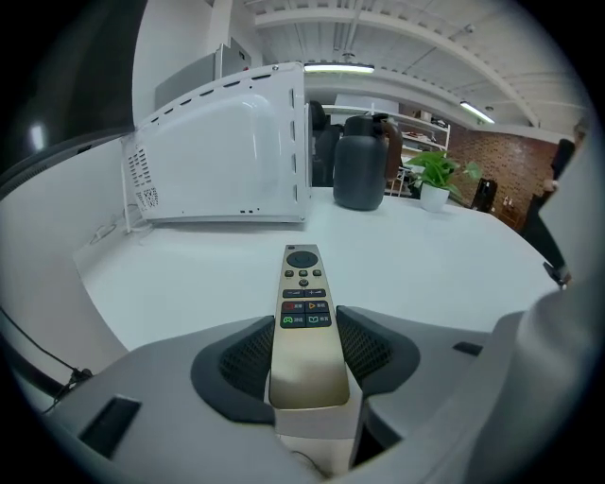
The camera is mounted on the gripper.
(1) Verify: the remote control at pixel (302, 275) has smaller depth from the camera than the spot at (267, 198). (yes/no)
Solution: Yes
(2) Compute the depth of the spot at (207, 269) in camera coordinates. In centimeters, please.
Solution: 17.4 cm, roughly.
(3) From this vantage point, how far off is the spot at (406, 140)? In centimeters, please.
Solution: Its depth is about 248.2 cm.
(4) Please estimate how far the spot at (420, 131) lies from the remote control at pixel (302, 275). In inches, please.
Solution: Approximately 175.1 in.
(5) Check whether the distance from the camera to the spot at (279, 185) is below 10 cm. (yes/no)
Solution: No
